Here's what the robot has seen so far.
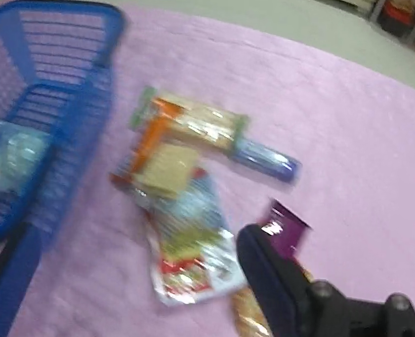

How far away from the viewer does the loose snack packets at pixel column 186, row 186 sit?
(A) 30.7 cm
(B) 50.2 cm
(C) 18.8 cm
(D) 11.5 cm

A

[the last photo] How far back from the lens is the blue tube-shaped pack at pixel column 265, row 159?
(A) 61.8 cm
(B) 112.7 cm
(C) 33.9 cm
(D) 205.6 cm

C

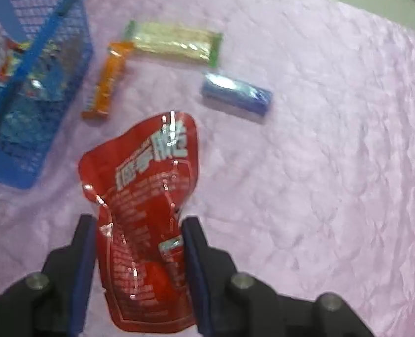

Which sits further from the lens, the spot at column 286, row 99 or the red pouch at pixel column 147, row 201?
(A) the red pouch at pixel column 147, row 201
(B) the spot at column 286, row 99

B

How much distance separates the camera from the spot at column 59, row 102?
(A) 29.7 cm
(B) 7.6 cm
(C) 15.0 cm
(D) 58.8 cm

A

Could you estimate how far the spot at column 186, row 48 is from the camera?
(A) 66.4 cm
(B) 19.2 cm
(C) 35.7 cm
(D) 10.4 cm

C

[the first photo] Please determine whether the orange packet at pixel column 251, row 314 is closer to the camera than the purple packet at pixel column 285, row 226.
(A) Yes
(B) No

A

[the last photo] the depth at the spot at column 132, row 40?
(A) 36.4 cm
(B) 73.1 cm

A

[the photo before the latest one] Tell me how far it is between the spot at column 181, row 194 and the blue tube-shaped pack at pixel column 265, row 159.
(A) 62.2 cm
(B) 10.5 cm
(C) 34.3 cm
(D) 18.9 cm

B

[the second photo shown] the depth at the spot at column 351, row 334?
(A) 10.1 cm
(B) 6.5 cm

B

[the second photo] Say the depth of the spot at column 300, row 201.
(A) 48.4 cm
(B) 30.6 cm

B

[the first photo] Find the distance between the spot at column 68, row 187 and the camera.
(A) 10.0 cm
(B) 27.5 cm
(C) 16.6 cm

B

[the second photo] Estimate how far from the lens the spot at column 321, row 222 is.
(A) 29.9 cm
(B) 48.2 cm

A

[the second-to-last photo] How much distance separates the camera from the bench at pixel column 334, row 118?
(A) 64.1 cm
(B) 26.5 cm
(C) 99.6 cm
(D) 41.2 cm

D

